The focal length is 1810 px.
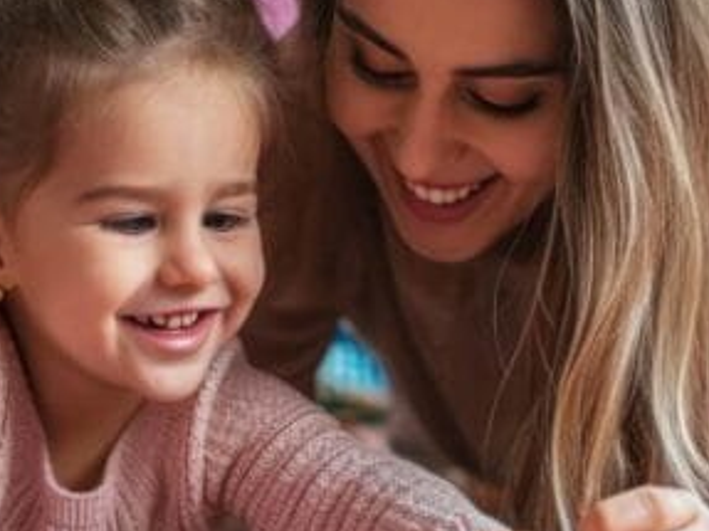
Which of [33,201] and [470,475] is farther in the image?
[470,475]

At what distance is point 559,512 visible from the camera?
3.71 ft

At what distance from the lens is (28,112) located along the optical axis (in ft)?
3.57

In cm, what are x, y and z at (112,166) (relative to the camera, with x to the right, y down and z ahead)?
(-14, -6, 105)

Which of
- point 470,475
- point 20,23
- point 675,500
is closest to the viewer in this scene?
point 675,500

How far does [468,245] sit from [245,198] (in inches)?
7.3

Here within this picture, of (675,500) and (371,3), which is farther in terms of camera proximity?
(371,3)

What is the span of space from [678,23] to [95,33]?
360 millimetres

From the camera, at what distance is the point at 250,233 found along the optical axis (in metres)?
1.10

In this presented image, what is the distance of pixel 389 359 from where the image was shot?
1.48 m

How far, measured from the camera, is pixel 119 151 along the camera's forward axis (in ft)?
3.46

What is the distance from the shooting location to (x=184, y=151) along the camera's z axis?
3.46 feet

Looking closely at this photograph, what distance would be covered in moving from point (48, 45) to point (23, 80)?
0.03 meters

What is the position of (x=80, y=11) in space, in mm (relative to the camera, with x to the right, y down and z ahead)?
(-166, -154, 1097)

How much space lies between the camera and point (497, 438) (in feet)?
4.53

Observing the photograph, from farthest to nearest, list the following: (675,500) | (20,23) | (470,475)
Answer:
(470,475) → (20,23) → (675,500)

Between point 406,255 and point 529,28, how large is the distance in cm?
31

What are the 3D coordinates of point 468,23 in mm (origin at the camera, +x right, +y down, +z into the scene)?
(68, -145, 1088)

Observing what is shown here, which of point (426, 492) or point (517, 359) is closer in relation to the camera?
point (426, 492)

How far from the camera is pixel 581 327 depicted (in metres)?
1.13

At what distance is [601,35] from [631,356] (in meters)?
0.21

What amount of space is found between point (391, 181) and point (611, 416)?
0.22 metres

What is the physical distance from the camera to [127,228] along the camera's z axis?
41.8 inches
